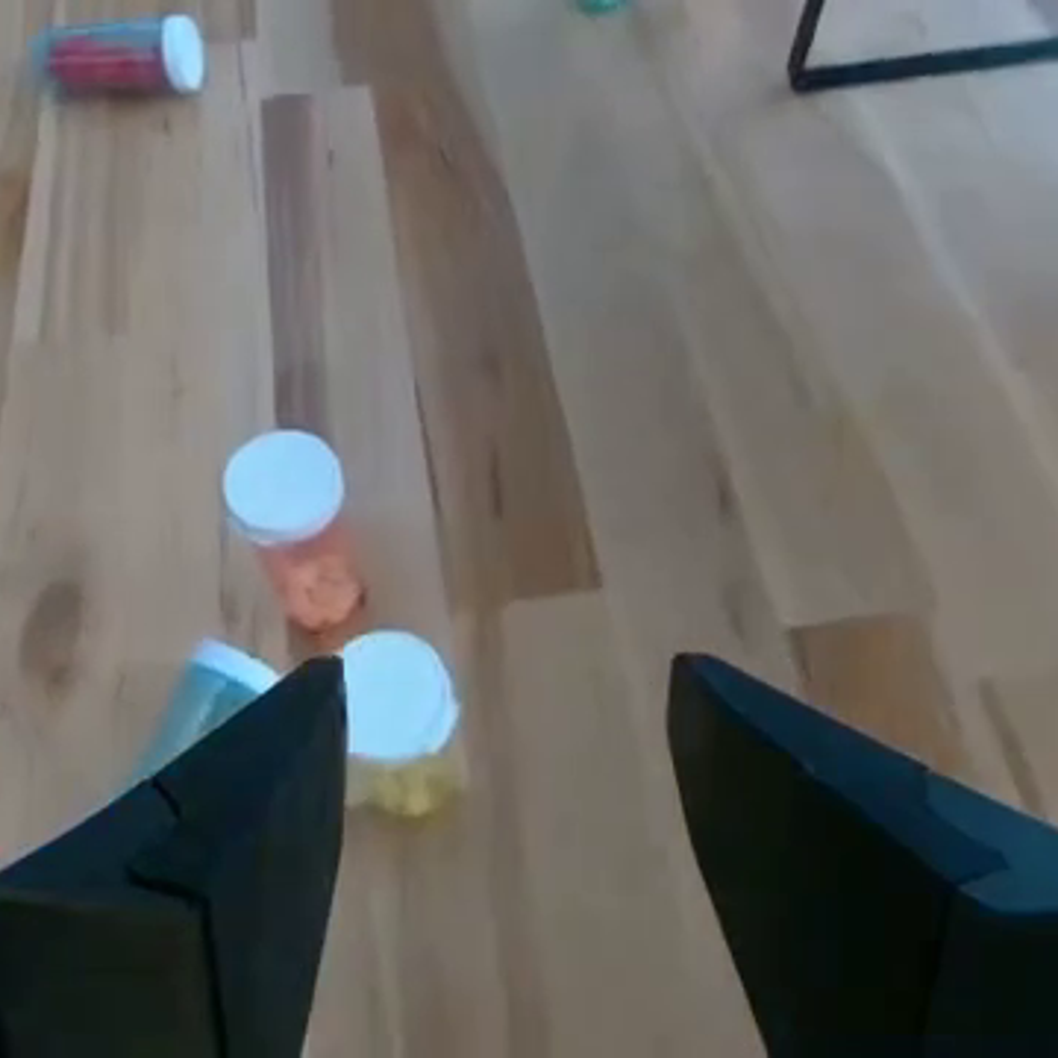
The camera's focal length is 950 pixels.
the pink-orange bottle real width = 2.1 cm
